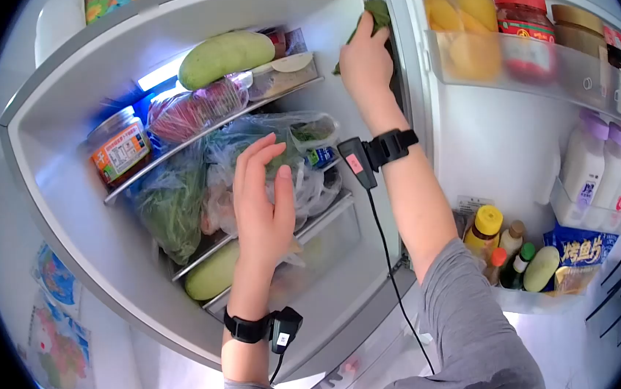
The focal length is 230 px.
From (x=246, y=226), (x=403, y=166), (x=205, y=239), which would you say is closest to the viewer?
(x=246, y=226)

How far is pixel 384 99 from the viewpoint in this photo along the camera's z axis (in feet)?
0.820

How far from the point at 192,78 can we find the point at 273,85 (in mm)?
134

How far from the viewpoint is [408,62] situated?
0.255m

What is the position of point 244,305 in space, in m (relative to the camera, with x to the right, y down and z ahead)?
(-0.077, 0.127, 0.229)

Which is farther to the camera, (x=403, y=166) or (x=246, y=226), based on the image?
(x=403, y=166)

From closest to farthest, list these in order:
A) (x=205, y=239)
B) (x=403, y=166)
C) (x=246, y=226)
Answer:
(x=246, y=226) < (x=403, y=166) < (x=205, y=239)

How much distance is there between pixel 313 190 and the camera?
411mm

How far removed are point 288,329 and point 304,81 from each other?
1.282 feet

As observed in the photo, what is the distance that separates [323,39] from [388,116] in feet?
0.888

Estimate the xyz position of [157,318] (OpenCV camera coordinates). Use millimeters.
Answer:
(-231, 187, 242)

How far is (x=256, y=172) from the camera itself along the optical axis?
0.217 m

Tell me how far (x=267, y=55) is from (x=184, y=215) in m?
0.289

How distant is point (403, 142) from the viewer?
0.241 metres

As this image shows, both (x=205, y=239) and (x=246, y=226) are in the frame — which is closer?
(x=246, y=226)

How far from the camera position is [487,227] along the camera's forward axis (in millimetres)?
295

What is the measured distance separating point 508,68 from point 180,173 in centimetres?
48.5

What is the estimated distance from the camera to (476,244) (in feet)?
1.061

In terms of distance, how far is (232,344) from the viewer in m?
0.223

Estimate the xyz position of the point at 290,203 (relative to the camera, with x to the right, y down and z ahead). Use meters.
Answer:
(-0.021, 0.009, 0.239)

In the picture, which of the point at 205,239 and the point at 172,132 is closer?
the point at 172,132

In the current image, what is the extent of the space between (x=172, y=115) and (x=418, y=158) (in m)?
0.321

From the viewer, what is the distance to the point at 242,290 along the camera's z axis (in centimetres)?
23.0
